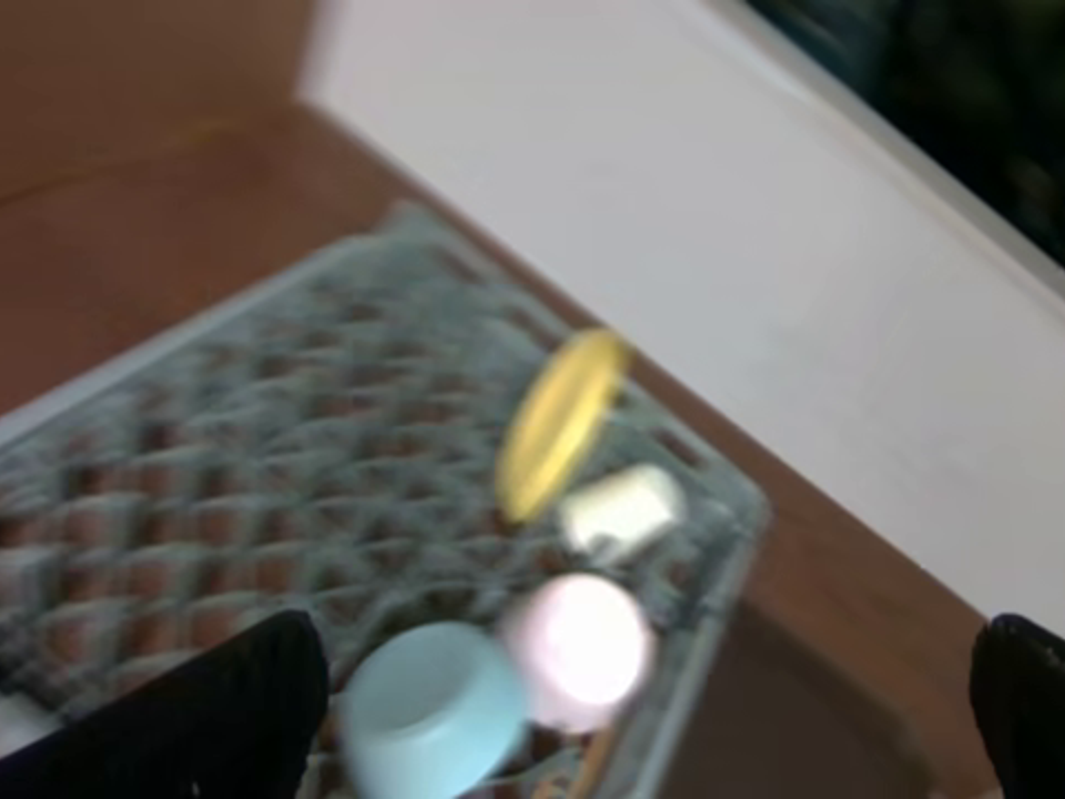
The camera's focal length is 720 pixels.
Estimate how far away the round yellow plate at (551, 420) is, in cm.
59.5
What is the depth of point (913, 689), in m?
0.816
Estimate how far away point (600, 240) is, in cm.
84.7
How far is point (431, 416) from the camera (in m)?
0.685
